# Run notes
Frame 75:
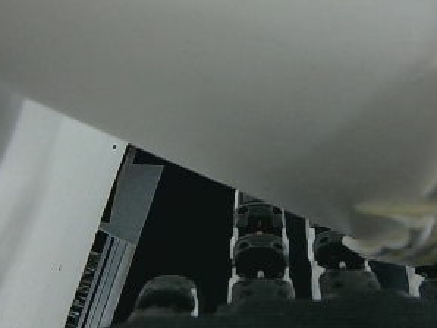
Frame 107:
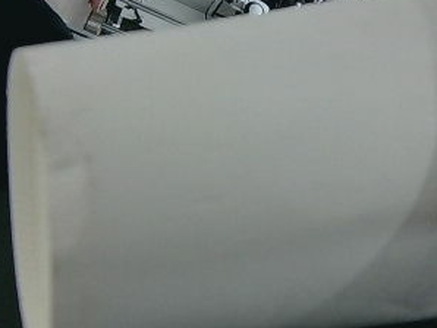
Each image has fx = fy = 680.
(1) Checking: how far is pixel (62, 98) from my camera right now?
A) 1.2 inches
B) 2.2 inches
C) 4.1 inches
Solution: C
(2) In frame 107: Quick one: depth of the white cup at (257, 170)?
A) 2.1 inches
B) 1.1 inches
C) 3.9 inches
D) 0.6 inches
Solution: C
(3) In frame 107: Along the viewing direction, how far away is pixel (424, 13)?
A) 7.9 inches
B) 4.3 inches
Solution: B
